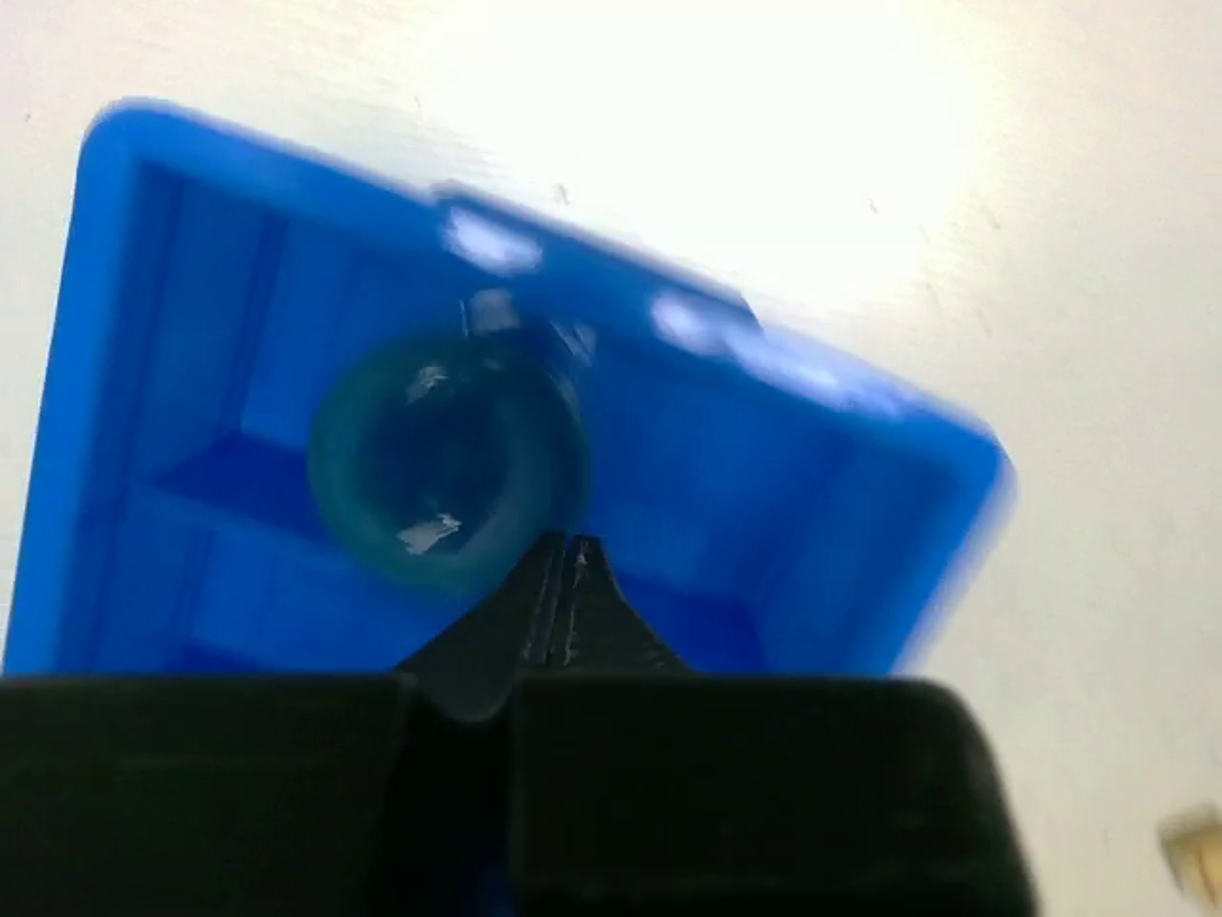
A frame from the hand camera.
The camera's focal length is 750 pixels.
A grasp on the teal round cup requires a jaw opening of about 2.3 in.
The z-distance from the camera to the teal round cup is 6.4 in.
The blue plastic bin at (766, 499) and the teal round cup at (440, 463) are 5.0 in apart.
